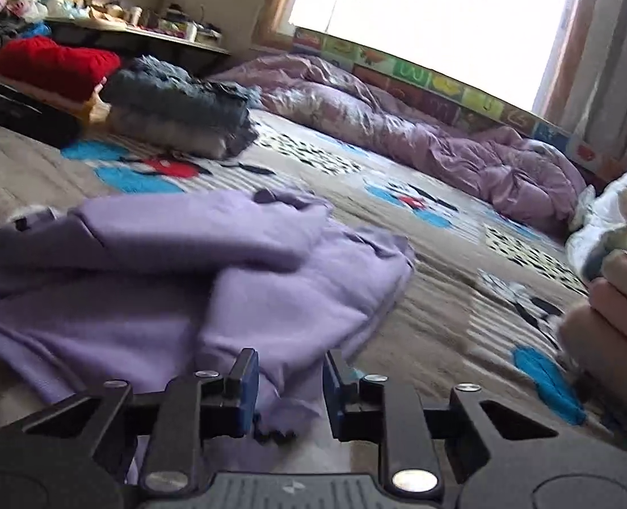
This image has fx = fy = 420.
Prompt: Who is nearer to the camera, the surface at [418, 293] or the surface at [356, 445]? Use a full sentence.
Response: Looking at the surface at [418, 293] and the surface at [356, 445], what sits nearer the lens is the surface at [356, 445].

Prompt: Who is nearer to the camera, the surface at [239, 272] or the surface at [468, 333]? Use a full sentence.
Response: Looking at the surface at [239, 272] and the surface at [468, 333], what sits nearer the lens is the surface at [239, 272].

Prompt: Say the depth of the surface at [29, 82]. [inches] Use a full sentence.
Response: By my estimate, the surface at [29, 82] is 20.5 in from the camera.

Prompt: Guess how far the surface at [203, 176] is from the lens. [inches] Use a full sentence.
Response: From the viewpoint of this photo, the surface at [203, 176] is 21.7 in away.

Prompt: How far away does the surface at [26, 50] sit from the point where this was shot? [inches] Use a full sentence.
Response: Measured from the camera, the surface at [26, 50] is 19.8 in away.

